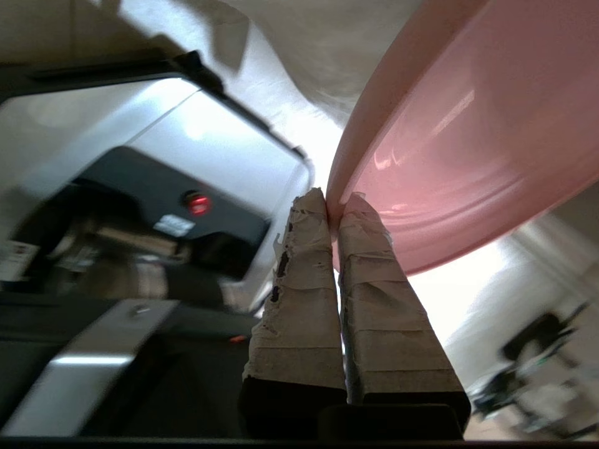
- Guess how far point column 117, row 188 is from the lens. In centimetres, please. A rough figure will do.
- It's about 44cm away.
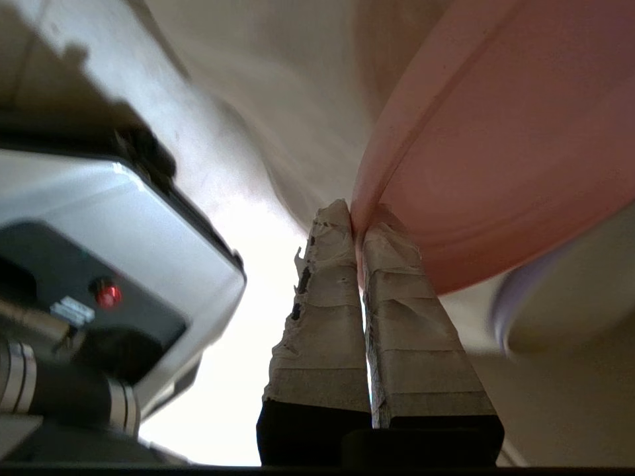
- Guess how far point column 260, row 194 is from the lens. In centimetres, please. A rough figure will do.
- It's about 78cm away.
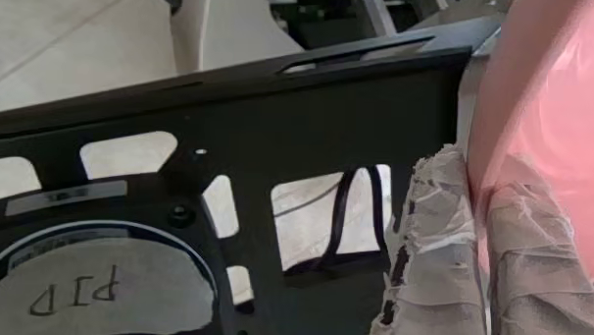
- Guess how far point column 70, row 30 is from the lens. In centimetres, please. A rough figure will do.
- It's about 111cm away.
